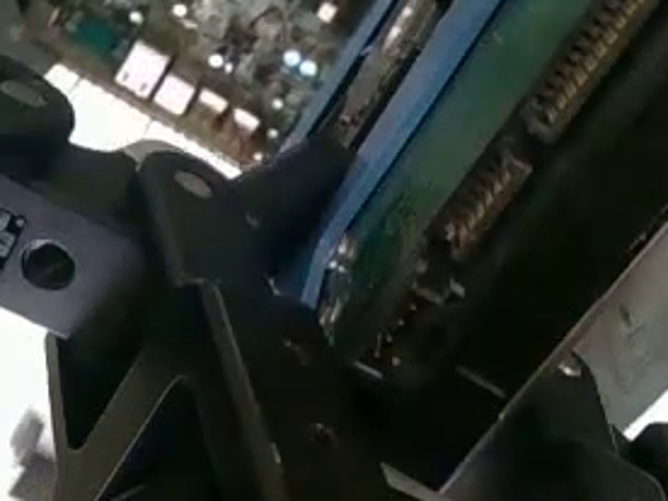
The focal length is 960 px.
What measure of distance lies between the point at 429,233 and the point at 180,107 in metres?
0.36

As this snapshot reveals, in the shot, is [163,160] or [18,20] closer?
[163,160]

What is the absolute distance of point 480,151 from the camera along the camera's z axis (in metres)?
0.10

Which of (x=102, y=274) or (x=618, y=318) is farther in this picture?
(x=618, y=318)

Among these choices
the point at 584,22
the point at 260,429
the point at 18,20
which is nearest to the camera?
the point at 260,429

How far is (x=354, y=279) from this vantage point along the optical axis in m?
0.12

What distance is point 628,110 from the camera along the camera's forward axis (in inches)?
3.72

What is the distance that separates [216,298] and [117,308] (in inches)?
0.73

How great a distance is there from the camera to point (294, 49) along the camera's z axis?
1.518 ft

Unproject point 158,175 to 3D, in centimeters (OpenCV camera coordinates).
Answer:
(-2.0, -0.8, 10.9)

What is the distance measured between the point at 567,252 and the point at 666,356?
12.35 inches

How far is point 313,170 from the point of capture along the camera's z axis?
136 millimetres

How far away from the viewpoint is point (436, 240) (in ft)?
0.34

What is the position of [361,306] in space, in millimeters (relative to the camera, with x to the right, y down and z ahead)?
(3, 7, 114)

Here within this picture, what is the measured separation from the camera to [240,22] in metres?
0.46

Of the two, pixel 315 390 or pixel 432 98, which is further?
pixel 432 98

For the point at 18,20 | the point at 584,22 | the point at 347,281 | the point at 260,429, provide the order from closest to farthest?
the point at 260,429, the point at 584,22, the point at 347,281, the point at 18,20

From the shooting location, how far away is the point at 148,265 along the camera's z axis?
0.10 meters

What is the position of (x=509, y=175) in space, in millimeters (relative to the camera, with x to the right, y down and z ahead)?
(19, -8, 101)

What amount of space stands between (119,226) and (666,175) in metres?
0.06

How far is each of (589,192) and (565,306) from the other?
13 mm

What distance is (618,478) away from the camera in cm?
9.6

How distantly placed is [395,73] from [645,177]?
0.06 metres
